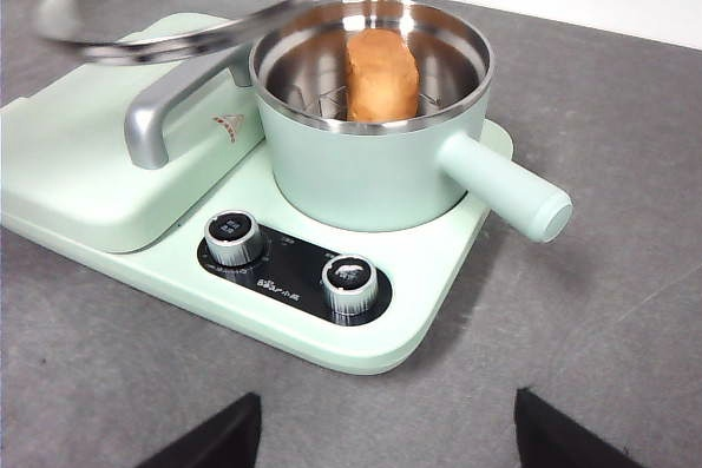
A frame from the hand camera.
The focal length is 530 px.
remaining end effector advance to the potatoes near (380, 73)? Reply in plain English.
The forward distance from the fingertips along the tool axis to the potatoes near (380, 73) is 26.4 centimetres.
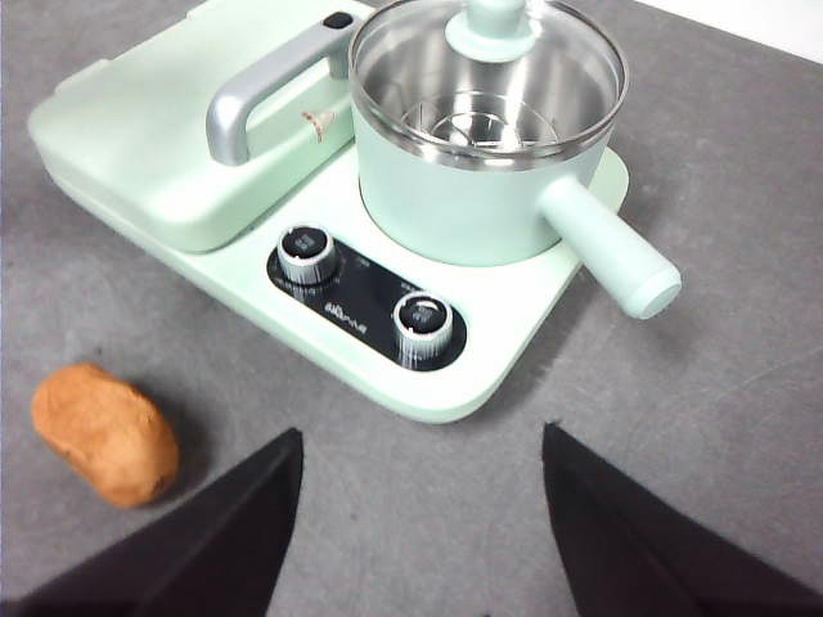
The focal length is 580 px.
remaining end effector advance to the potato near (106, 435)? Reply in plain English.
The forward distance from the fingertips along the tool axis to the potato near (106, 435) is 15.5 centimetres.
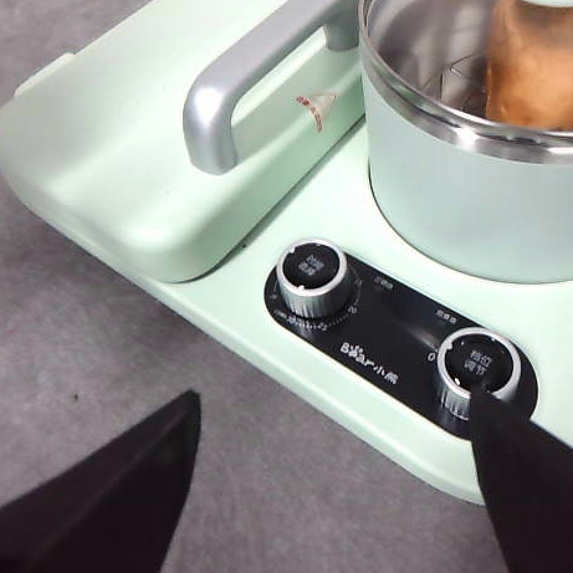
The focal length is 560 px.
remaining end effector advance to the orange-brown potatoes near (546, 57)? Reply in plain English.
The forward distance from the fingertips along the tool axis to the orange-brown potatoes near (546, 57) is 14.7 centimetres.
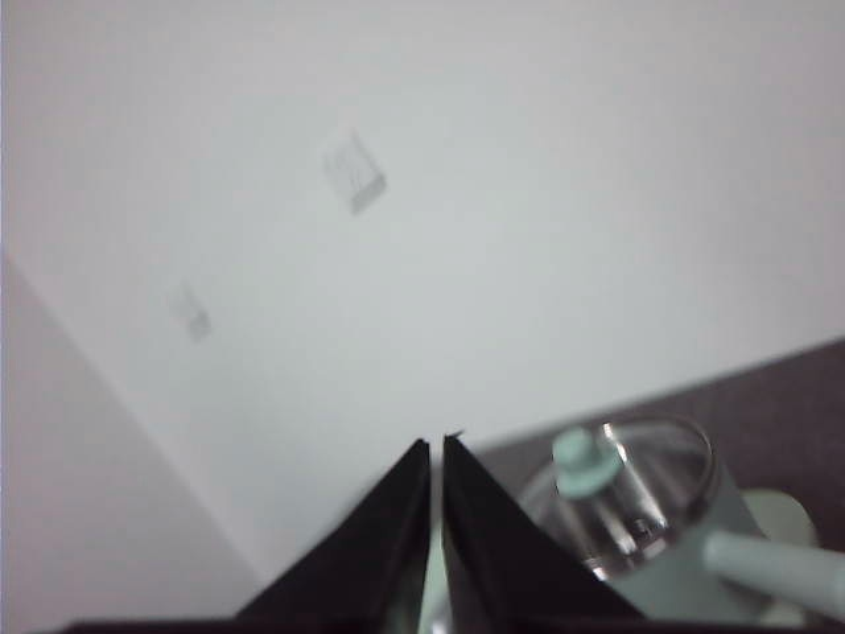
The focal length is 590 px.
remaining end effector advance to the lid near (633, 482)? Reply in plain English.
The forward distance from the fingertips along the tool axis to the lid near (633, 482) is 25.2 centimetres.
